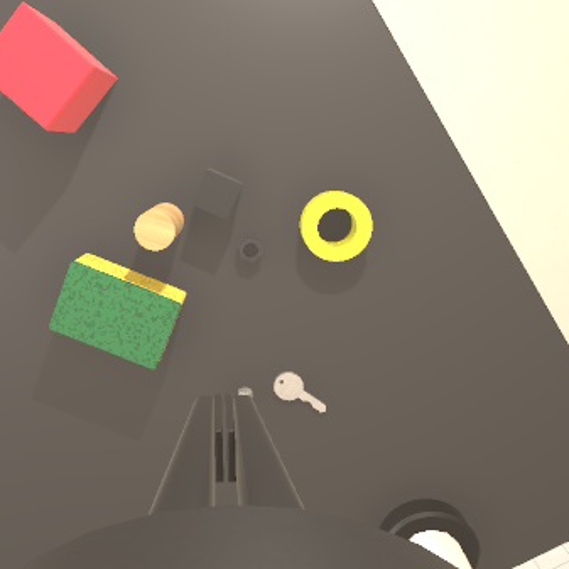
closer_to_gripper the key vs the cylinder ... The cylinder.
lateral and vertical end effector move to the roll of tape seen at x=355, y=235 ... Right by 11.2 centimeters, up by 0.9 centimeters.
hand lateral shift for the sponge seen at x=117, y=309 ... Left by 8.4 centimeters.
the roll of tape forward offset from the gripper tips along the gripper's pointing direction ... 27.8 centimeters.
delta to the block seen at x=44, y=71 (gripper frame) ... Left by 12.5 centimeters, up by 13.3 centimeters, forward by 24.7 centimeters.
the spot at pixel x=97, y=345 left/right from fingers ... Left by 10.2 centimeters.
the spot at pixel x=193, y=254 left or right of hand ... Left.
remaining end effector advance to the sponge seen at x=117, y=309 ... 27.1 centimeters.
